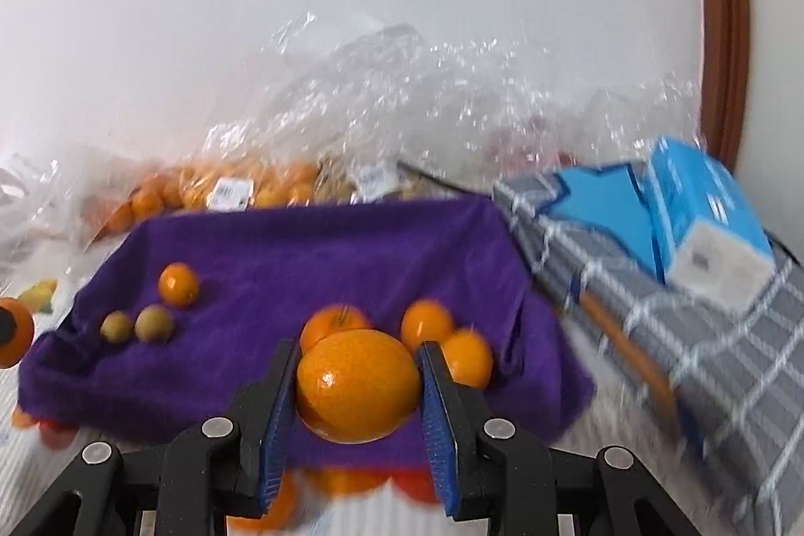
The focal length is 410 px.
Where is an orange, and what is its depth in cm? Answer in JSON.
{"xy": [359, 377], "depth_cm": 9.5}
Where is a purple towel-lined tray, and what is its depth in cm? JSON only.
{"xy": [268, 268], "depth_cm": 33.1}
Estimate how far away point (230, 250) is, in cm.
34.9
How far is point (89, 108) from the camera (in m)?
0.48
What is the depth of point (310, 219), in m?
0.34
